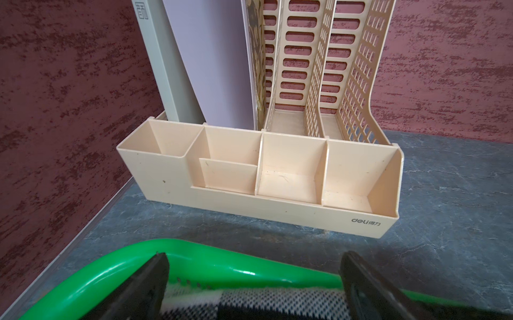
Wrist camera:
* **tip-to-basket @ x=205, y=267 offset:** left by 3.2 centimetres, down by 2.5 centimetres, forward by 1.3 centimetres
